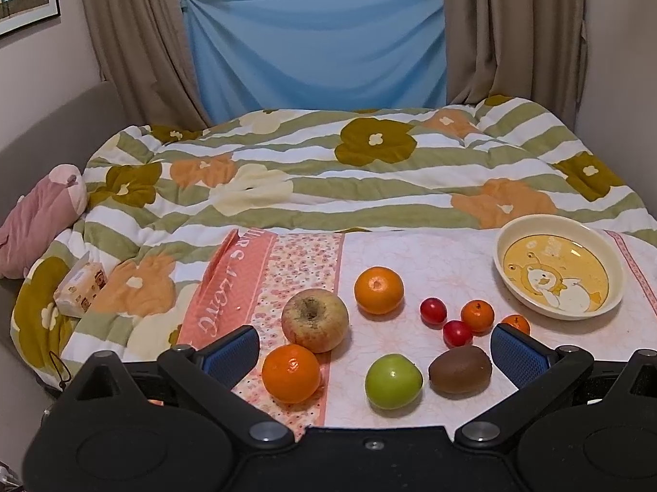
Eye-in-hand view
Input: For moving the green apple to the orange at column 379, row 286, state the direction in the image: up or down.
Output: up
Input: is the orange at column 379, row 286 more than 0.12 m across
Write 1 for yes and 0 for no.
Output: 0
